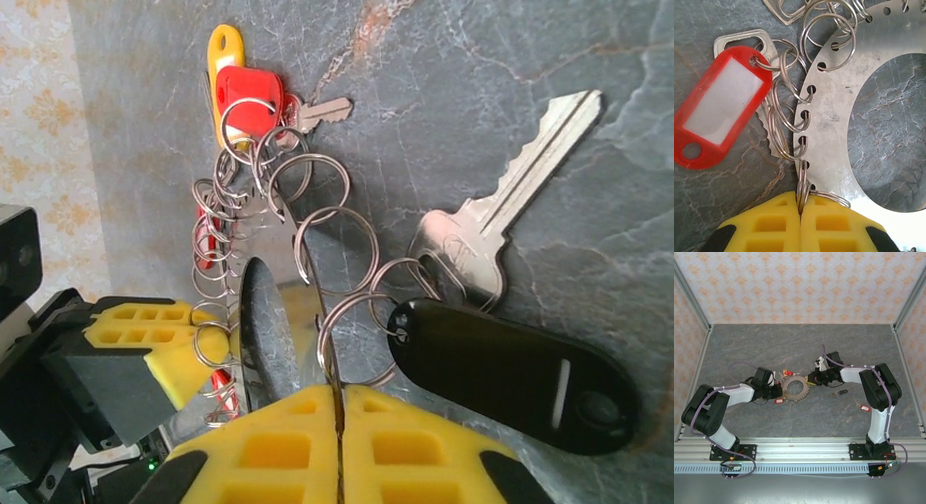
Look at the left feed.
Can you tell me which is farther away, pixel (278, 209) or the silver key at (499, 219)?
pixel (278, 209)

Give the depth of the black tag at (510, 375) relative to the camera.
8.1cm or so.

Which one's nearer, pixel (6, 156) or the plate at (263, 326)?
The plate at (263, 326) is closer.

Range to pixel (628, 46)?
6.0cm from the camera.

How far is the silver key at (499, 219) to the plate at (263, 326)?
~12.8cm

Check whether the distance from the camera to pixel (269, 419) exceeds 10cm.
no

